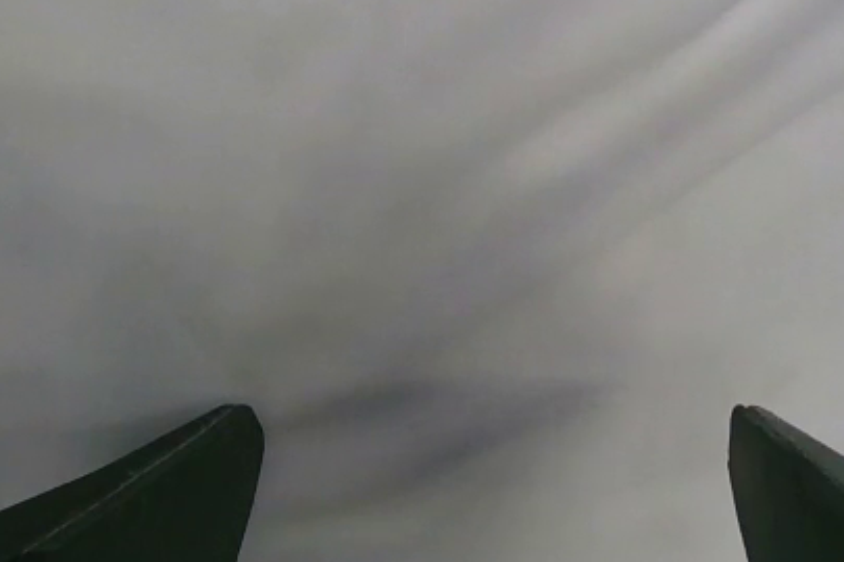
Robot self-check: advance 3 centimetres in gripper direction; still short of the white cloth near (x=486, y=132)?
yes
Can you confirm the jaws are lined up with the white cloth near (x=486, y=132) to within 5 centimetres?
yes
